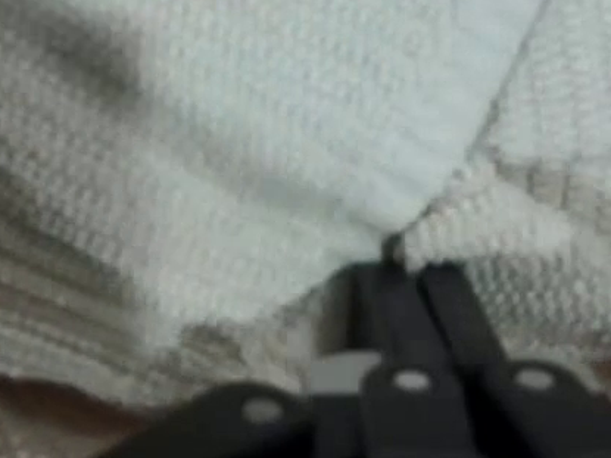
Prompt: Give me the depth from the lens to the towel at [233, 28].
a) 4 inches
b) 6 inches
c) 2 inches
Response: b

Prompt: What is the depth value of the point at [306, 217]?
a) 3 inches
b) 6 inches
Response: b

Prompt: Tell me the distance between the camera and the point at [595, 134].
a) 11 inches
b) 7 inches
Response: b

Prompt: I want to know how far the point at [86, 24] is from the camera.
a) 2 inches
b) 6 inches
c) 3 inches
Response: b

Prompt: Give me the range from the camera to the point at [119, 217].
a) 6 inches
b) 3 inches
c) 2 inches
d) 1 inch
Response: a

